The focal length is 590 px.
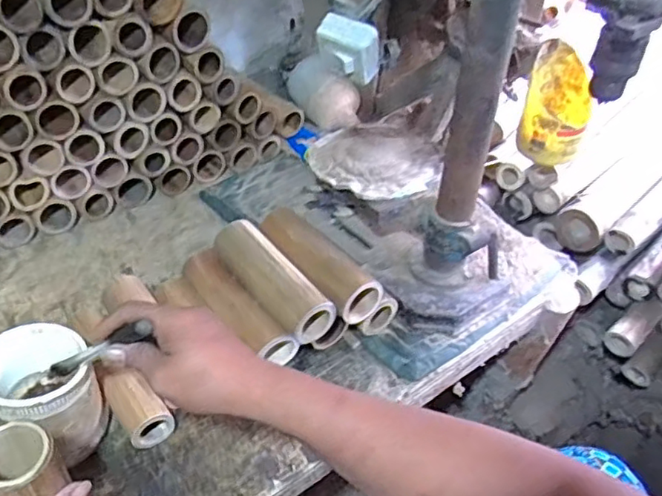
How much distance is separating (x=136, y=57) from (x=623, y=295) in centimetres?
81.2

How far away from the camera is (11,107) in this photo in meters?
0.730

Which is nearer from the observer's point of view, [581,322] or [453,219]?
[453,219]

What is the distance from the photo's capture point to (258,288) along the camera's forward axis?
0.689 meters

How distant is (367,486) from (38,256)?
0.608 meters

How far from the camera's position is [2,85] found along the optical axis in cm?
71.4

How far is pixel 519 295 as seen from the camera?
79.8 centimetres

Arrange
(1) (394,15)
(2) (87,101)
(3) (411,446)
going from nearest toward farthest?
(3) (411,446) < (2) (87,101) < (1) (394,15)

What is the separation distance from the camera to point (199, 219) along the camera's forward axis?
91.4 centimetres

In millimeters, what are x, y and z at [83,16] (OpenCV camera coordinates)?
(-289, -268, 719)

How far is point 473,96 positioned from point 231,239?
1.075ft

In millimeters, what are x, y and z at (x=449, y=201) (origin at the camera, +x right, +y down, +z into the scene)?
(139, -53, 699)

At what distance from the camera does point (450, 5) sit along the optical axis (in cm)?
85.4

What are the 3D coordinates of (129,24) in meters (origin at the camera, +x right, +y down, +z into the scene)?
(-0.248, -0.274, 0.758)

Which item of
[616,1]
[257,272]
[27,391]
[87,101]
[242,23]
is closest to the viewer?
[616,1]

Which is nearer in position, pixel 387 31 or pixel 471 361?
pixel 471 361

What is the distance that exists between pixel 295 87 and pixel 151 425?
67.6cm

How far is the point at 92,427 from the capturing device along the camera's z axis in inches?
23.03

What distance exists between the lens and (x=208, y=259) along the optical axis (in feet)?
2.450

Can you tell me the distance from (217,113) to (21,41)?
288 mm

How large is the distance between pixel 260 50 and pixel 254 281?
610 mm

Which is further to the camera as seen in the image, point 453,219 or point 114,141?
point 114,141

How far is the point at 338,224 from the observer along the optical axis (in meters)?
0.859
